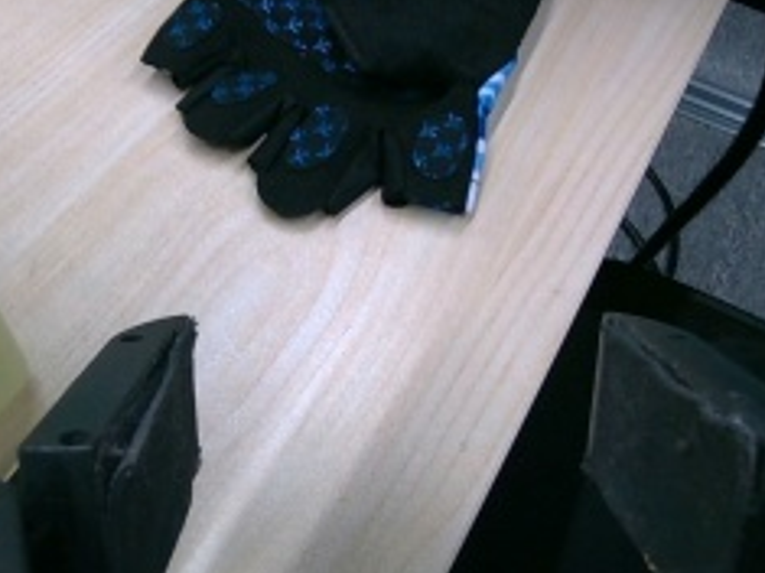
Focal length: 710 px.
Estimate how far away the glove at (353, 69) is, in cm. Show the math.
True size ≈ 8.5 cm
Edges: (164, 69), (506, 69)
Apparent size = 506 − 164 = 342 px
Distance from the camera = focal length × true size ÷ apparent size = 710 × 8.5 ÷ 342 = 17.6 cm
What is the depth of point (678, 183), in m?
0.998
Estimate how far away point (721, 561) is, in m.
0.069
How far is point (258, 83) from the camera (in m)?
0.171
